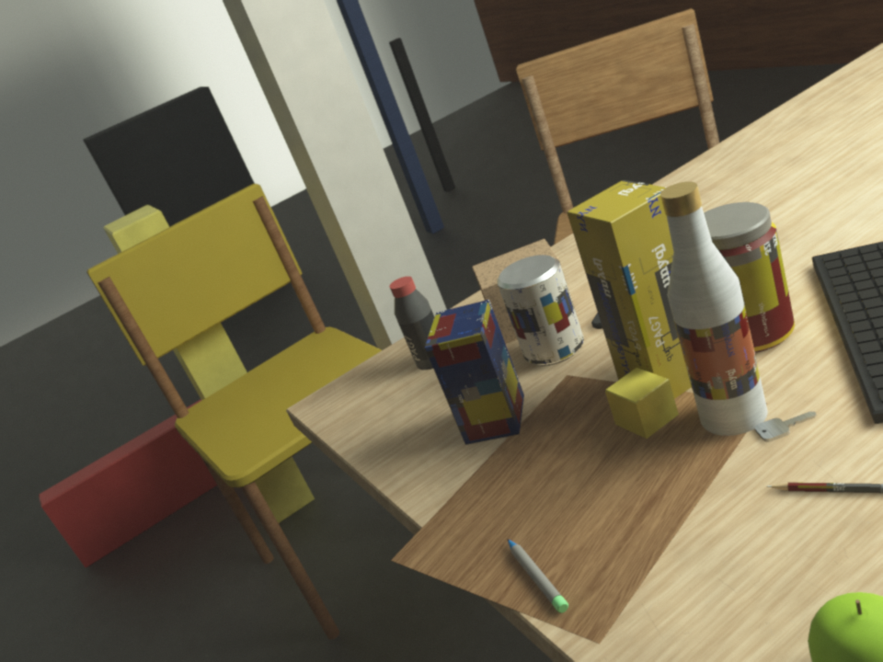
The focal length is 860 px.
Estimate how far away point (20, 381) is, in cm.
405.1
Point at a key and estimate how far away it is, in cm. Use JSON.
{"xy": [780, 427], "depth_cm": 75.7}
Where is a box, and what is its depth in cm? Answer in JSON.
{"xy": [632, 278], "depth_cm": 78.6}
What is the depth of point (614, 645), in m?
0.622
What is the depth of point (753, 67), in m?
4.257
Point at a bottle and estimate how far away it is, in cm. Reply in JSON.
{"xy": [413, 318], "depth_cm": 105.0}
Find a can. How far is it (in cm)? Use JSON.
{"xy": [541, 310], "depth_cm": 95.2}
